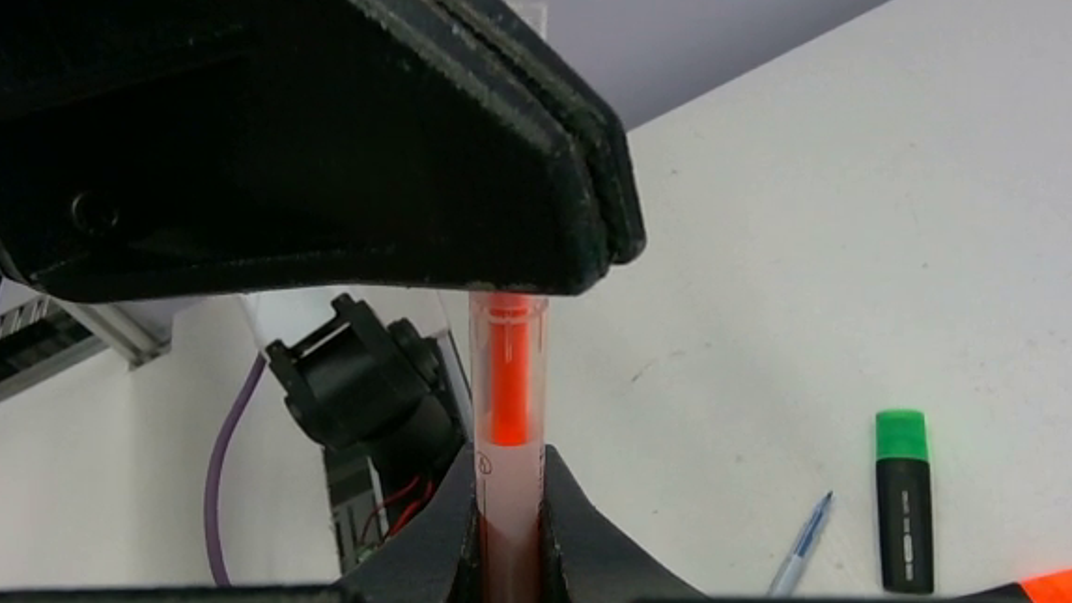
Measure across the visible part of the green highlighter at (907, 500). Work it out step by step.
Physical span ≈ 2.6 cm
Edges: (879, 502), (931, 500)
Apparent span = sqrt((931 - 879)^2 + (502 - 500)^2) = 52 px
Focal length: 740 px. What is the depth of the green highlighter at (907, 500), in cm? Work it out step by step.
Distance = focal length * physical span / apparent span = 740 * 2.6 / 52 = 37.0 cm
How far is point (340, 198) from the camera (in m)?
0.069
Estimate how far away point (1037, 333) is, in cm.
43.8
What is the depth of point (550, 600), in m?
0.075
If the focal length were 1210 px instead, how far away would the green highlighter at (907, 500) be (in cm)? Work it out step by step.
Distance = focal length * physical span / apparent span = 1210 * 2.6 / 52 = 60.5 cm
